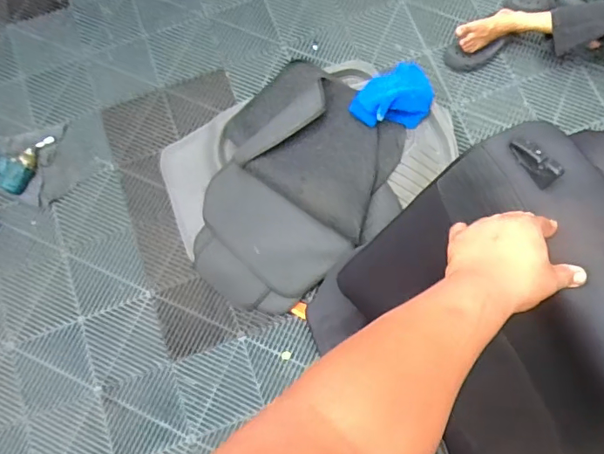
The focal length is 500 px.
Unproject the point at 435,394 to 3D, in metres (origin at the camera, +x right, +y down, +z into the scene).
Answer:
(0.089, 0.111, 0.323)

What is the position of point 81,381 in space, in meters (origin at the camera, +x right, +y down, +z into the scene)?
(-0.571, 0.403, 1.338)

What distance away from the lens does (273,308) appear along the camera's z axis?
1335 millimetres

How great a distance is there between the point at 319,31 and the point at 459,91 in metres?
0.480

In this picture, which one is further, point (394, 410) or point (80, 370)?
point (80, 370)

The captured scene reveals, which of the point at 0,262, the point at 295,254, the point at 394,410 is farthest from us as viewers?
the point at 0,262

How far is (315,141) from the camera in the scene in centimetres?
137.9

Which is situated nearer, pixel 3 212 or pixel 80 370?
pixel 80 370

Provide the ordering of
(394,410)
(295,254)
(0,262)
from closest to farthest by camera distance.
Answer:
1. (394,410)
2. (295,254)
3. (0,262)

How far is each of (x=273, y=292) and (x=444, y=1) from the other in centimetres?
103.7

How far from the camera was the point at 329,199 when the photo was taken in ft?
4.284

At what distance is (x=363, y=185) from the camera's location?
1.318 m

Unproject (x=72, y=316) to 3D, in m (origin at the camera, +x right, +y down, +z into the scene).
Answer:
(-0.614, 0.241, 1.385)

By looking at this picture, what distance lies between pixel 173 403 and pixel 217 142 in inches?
28.34

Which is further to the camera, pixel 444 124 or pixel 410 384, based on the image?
pixel 444 124

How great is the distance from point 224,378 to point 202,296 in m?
0.225

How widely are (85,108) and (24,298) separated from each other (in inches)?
23.11

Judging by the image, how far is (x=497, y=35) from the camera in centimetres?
138.3

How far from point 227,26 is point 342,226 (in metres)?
0.797

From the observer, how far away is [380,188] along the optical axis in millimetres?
1332

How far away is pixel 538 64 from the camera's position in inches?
56.09

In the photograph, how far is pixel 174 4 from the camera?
164.8 centimetres

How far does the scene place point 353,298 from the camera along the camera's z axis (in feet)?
3.449
